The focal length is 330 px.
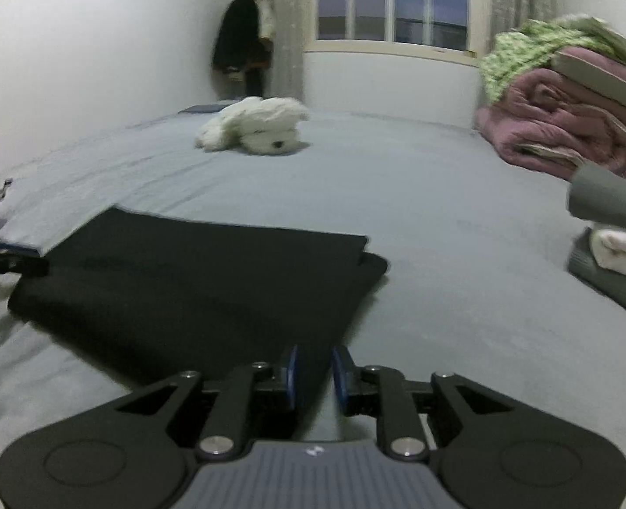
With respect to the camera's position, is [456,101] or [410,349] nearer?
[410,349]

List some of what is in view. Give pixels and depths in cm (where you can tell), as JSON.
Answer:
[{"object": "dark coat", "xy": [242, 48], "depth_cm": 203.9}, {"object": "white plush toy", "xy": [258, 129], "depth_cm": 59.2}, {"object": "folded black garment", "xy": [192, 289]}]

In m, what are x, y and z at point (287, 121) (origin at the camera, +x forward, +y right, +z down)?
(0.594, -0.050, -0.258)

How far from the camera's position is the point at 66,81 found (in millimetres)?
1183

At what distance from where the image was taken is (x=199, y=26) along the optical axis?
187.7cm

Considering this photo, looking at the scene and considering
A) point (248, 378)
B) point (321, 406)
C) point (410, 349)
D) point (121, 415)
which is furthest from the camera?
point (410, 349)

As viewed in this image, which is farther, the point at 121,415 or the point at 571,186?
the point at 571,186

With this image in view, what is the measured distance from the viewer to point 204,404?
0.08m

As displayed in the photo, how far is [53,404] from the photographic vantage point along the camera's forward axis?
0.13 metres

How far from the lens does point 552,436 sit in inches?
1.91

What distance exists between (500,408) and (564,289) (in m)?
0.26

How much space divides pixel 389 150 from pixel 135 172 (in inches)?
20.44

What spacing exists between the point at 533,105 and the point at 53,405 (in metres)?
1.04

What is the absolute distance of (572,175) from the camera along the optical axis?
0.64 metres

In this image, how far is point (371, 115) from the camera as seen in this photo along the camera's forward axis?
1.34m

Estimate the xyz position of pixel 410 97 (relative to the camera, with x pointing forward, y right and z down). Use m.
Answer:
(2.123, 0.710, -1.153)

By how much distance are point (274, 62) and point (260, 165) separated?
217.4 centimetres

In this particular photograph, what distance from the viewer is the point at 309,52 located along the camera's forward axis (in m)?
2.26
